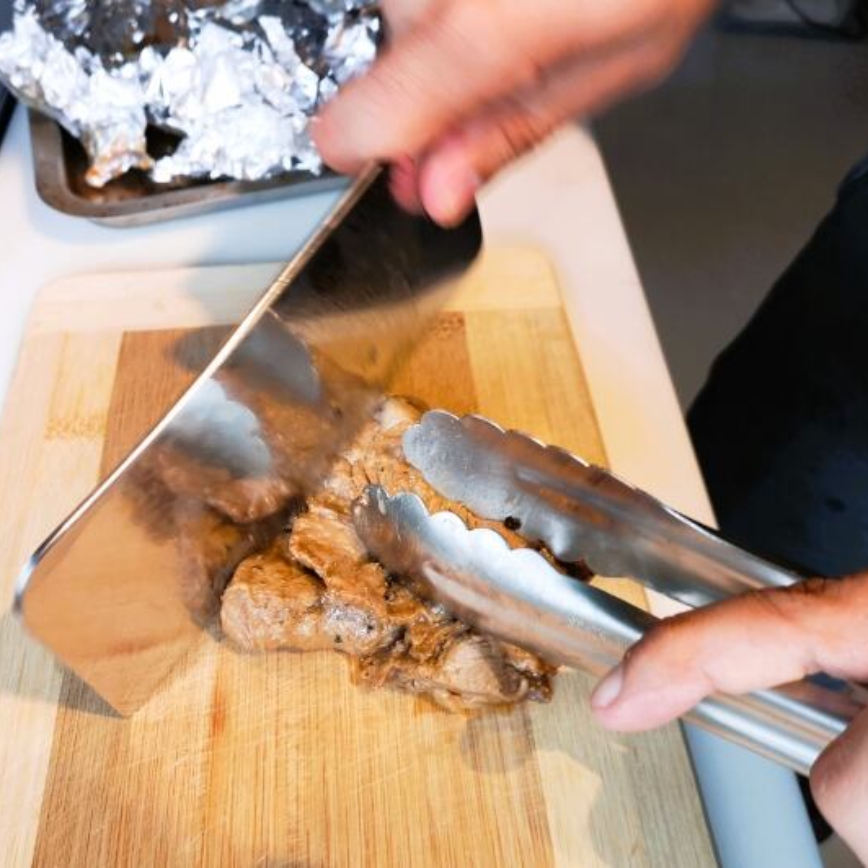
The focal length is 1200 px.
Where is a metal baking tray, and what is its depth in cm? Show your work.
Pixel: (141, 190)
Edge pixels: (36, 173), (346, 183)
Size in the image = sqrt((346 - 36)**2 + (183 - 173)**2) = 310 px
Real size ~ 13.9 cm
Distance = focal length * real size / size in the image = 1200 * 13.9 / 310 = 53.8 cm
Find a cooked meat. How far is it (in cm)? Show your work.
Pixel: (369, 597)
Edge pixels: (294, 522), (513, 702)
Size in the image = sqrt((513 - 294)**2 + (702 - 522)**2) = 283 px
Real size ~ 9.7 cm
Distance = focal length * real size / size in the image = 1200 * 9.7 / 283 = 41.1 cm
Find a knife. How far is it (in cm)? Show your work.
Pixel: (240, 447)
Edge pixels: (64, 663), (421, 217)
Size in the image = sqrt((421 - 64)**2 + (663 - 217)**2) = 571 px
Real size ~ 18.8 cm
Distance = focal length * real size / size in the image = 1200 * 18.8 / 571 = 39.5 cm
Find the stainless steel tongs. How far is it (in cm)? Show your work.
Pixel: (604, 549)
Edge pixels: (403, 446), (849, 720)
Size in the image = sqrt((849 - 403)**2 + (720 - 446)**2) = 523 px
Real size ~ 16.6 cm
Distance = focal length * real size / size in the image = 1200 * 16.6 / 523 = 38.1 cm
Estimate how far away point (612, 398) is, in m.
0.483
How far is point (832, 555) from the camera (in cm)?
53.6
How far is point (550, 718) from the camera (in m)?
0.409
